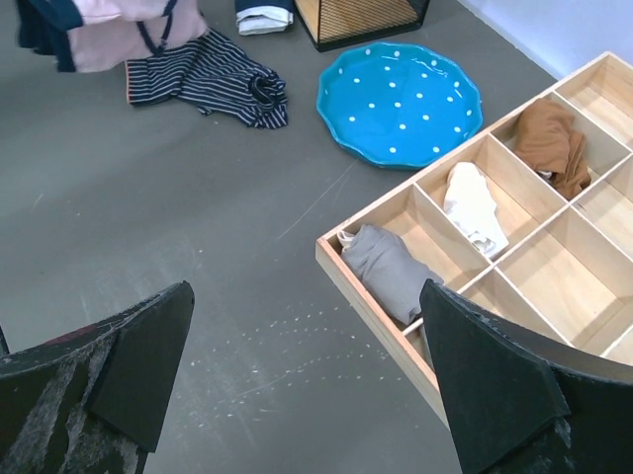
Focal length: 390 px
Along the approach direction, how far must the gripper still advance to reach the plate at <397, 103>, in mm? roughly 355 millimetres
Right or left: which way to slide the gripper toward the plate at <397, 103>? right
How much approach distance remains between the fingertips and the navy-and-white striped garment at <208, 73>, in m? roughly 0.393 metres
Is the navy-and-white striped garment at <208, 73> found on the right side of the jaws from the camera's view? no
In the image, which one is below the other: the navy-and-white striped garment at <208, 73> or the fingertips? the fingertips
